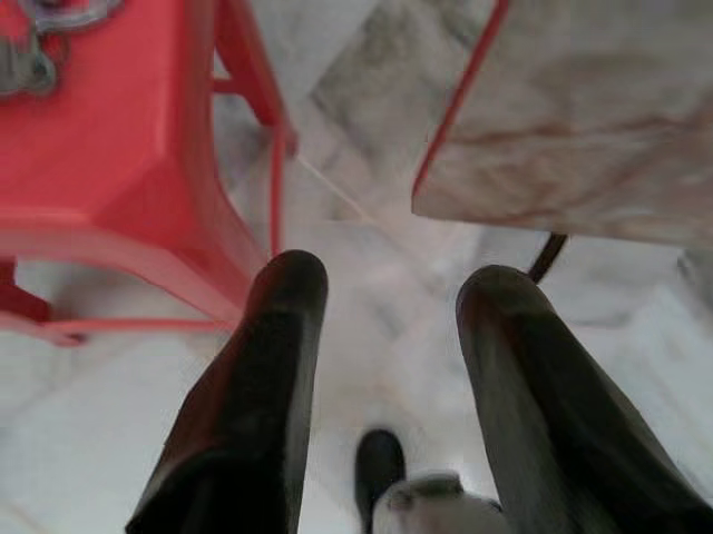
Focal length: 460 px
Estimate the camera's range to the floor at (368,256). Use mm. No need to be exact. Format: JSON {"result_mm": 692}
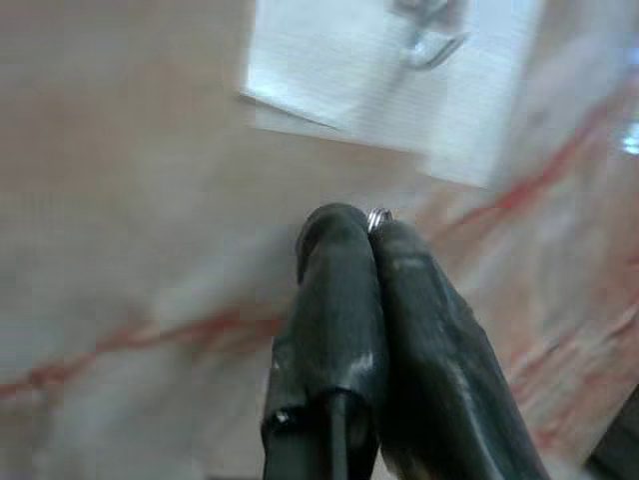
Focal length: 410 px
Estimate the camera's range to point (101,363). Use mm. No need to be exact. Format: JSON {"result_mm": 142}
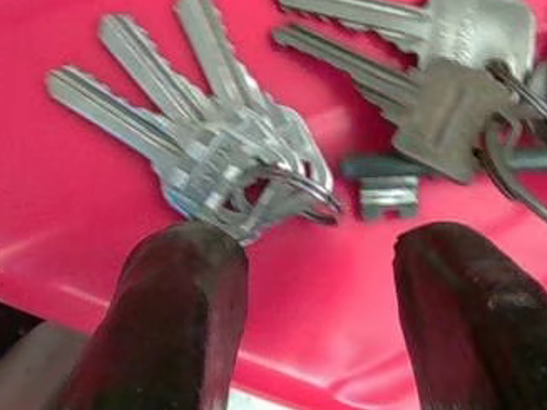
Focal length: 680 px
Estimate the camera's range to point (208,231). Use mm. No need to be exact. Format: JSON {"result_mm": 93}
